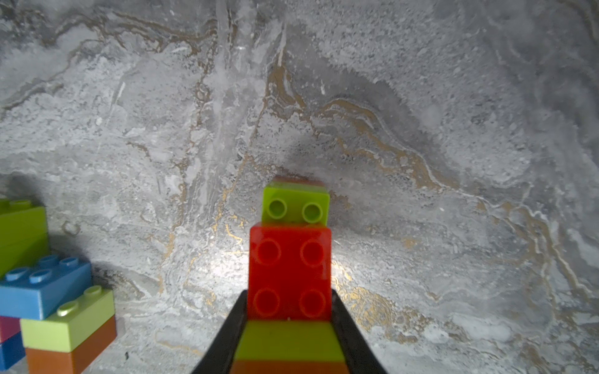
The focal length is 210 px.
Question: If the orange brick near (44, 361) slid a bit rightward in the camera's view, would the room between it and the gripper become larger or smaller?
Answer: smaller

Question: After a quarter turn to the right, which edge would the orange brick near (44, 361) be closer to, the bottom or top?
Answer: top

